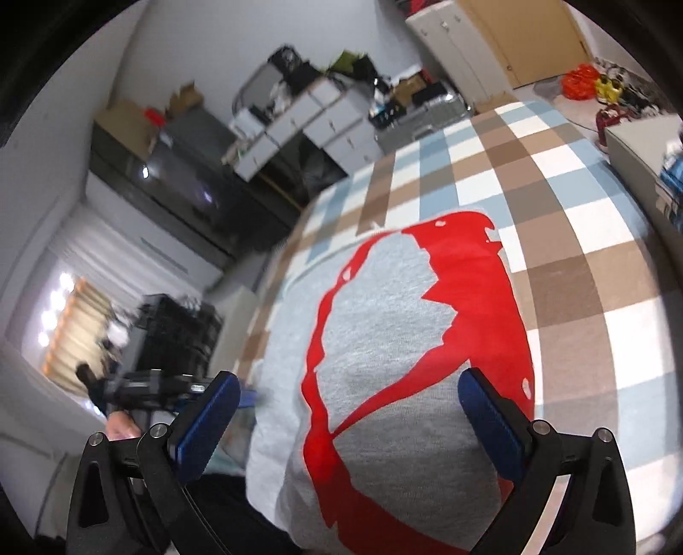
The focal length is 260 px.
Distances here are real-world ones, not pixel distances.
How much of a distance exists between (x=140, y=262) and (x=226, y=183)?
1.605 meters

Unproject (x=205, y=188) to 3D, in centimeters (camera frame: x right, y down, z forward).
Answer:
(-108.7, -78.6, 161.0)

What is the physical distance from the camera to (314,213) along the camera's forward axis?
0.628 metres

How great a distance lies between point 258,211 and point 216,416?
191.1cm

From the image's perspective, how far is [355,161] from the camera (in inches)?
53.64

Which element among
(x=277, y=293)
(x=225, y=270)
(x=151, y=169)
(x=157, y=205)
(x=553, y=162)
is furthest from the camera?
(x=225, y=270)

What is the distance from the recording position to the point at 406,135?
3.296 feet

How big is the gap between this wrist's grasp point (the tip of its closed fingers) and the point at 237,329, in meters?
0.449

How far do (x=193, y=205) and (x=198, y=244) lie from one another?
0.515 metres

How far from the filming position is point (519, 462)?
0.176 ft

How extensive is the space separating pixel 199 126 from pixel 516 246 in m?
2.055

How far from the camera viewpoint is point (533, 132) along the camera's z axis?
273 mm

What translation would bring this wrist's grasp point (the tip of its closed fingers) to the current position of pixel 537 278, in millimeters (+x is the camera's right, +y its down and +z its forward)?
(162, -50, 59)

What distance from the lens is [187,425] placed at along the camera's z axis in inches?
2.59

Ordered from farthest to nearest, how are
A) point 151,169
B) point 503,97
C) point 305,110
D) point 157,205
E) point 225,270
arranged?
point 225,270, point 157,205, point 151,169, point 305,110, point 503,97

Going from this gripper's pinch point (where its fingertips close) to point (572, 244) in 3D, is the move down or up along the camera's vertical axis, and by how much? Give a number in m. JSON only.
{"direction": "up", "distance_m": 0.083}

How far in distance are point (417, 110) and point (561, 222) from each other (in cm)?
98.5

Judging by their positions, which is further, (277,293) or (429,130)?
(429,130)

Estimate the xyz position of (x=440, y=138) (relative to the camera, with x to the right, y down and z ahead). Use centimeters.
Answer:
(17.8, -31.3, 43.9)

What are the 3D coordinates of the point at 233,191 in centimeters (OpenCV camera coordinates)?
(-84.1, -73.1, 162.5)

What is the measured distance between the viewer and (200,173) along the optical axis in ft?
4.866

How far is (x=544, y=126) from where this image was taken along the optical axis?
0.263 meters

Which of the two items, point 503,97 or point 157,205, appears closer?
point 503,97

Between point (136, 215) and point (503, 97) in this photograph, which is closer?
point (503, 97)

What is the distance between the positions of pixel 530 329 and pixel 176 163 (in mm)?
2090

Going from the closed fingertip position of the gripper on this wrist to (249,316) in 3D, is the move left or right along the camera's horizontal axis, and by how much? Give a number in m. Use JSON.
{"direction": "left", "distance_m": 0.221}

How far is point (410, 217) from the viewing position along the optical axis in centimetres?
35.9
